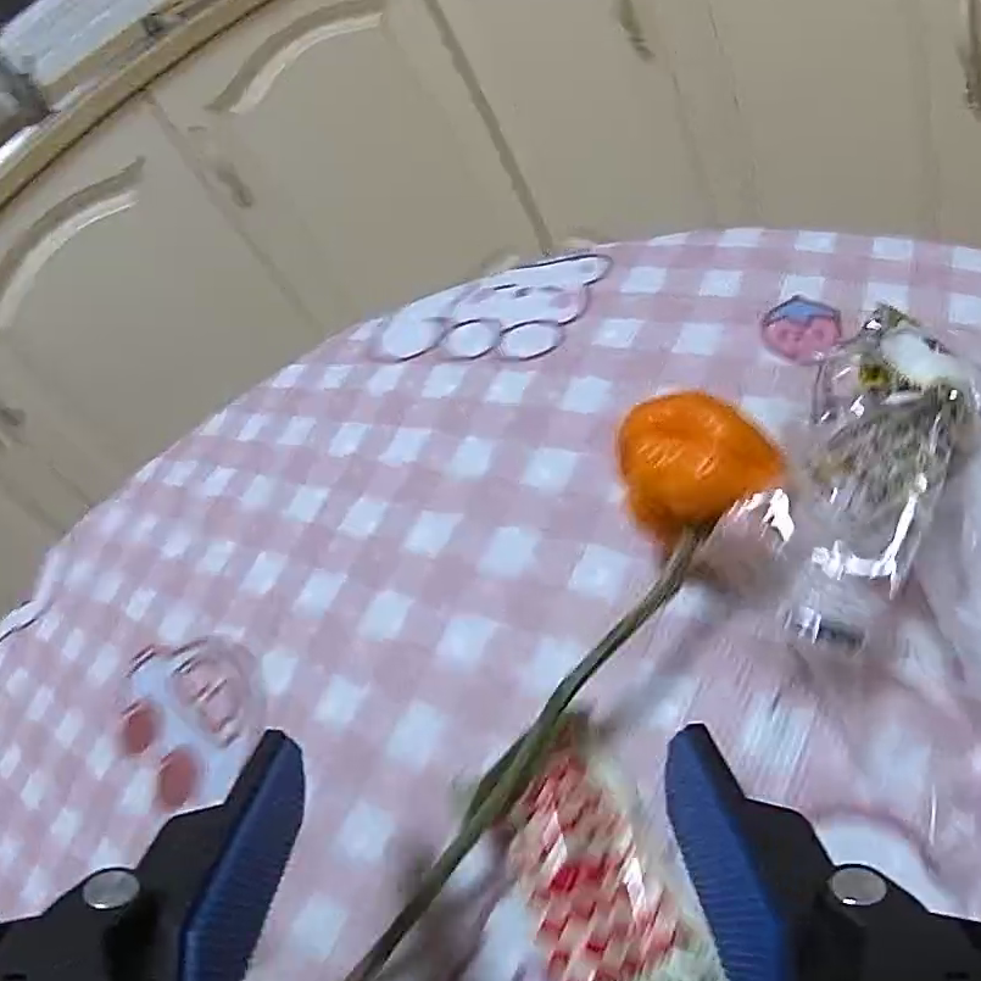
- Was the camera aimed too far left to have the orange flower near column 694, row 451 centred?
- Yes
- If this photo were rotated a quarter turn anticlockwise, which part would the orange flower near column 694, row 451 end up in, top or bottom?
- Top
